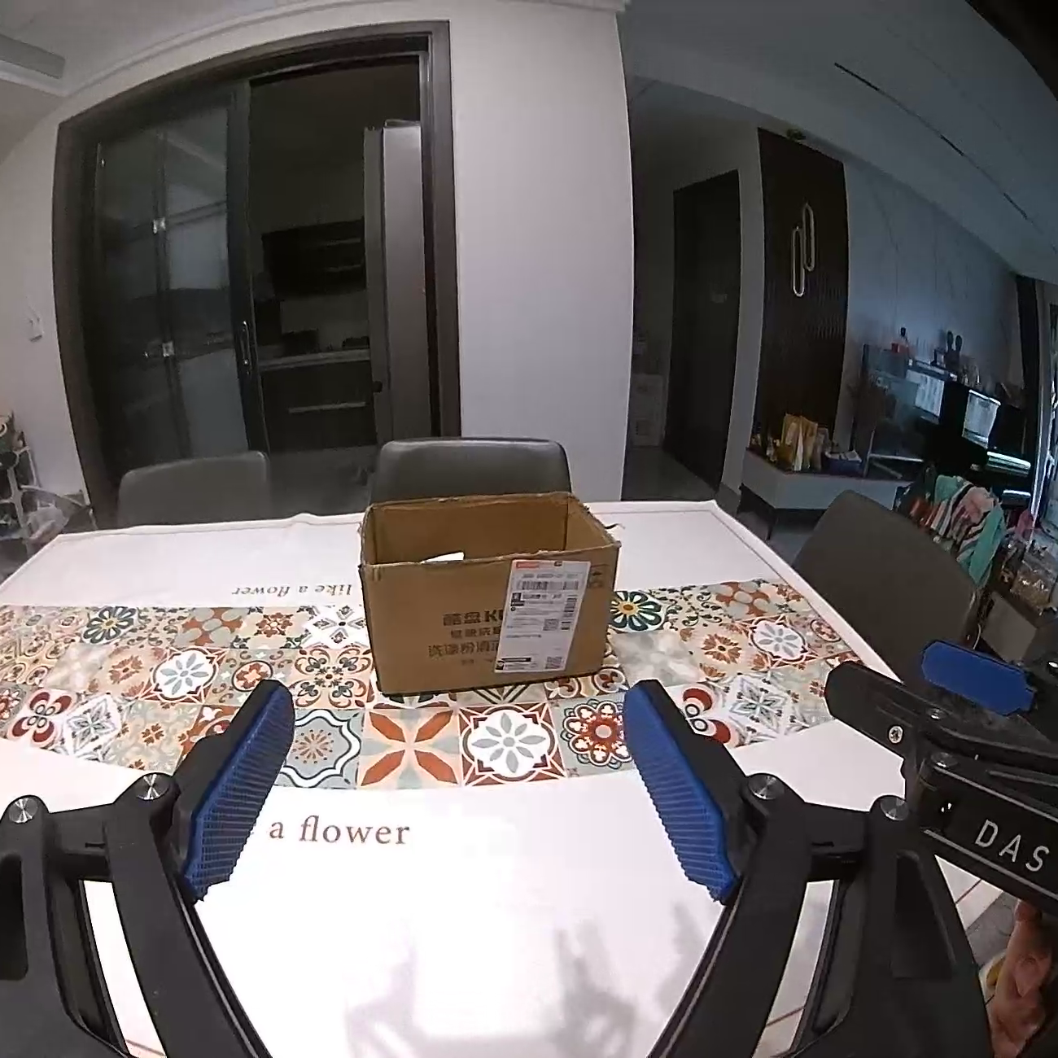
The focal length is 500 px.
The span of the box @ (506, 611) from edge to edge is 22.6 cm.
